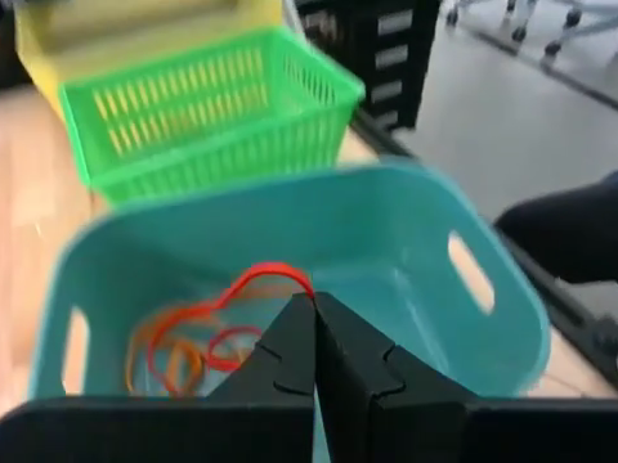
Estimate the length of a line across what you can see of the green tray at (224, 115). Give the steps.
Real size ~ 15.4 cm
Opposite edges: (71, 141), (362, 85)
Size in pixels = sqrt((362 - 71)**2 + (141 - 85)**2) = 296 px
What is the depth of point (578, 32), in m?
2.088
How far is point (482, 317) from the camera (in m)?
0.147
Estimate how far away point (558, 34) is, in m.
2.176
